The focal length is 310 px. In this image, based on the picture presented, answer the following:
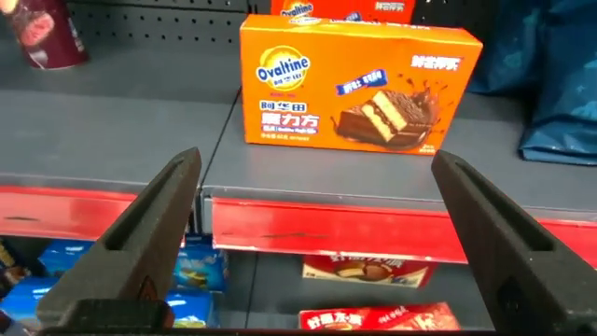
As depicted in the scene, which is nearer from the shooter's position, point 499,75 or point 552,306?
point 552,306

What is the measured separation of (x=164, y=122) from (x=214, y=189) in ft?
0.362

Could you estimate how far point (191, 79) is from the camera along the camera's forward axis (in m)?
0.378

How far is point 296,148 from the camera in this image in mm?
280

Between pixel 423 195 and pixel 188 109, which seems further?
pixel 188 109

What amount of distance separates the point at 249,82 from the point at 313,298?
1.696 feet

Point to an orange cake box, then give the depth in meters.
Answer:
[359, 84], 0.241 meters

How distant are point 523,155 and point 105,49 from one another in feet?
1.745

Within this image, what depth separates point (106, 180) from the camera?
0.234 m

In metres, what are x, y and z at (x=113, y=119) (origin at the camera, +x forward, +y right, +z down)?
(0.301, -0.179, -0.046)

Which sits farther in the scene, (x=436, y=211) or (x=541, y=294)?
(x=436, y=211)

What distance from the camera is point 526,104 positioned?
0.390m

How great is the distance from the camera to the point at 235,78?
0.384 meters

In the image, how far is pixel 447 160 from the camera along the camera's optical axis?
0.379 ft

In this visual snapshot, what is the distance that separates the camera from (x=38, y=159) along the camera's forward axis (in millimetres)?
250

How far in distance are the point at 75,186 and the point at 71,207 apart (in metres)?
0.017

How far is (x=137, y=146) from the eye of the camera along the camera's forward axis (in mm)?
272

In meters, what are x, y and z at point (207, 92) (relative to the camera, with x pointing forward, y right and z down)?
(0.354, -0.102, -0.085)
